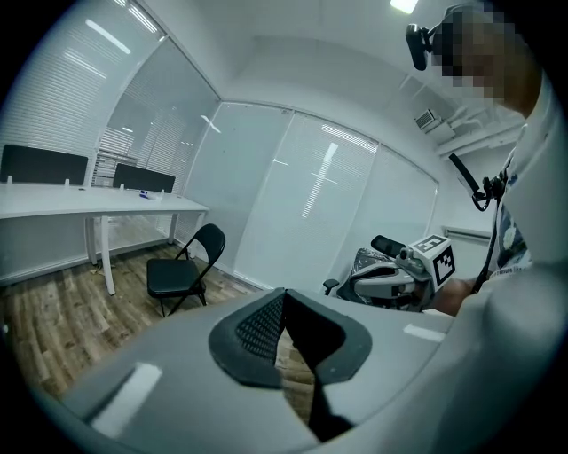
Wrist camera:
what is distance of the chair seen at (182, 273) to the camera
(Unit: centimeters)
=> 83.4 cm
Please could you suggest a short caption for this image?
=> Wrist-camera view of a glass-walled office
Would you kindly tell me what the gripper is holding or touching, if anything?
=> The gripper doesn't appear to be holding anything; its jaws are empty.
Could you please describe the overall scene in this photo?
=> This is a fisheye view of a bright office-like room with glass partitions, blinds and a wood-look floor. A long white table and a black folding chair are on the left, while a person with a blurred face and head-mounted gear is on the right beside a device carrying a black-and-white square marker. Dark gripper jaws are at the bottom of the view.
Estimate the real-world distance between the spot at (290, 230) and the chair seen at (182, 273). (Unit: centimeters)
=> 116.6 cm
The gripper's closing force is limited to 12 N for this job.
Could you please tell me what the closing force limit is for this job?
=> 12 N
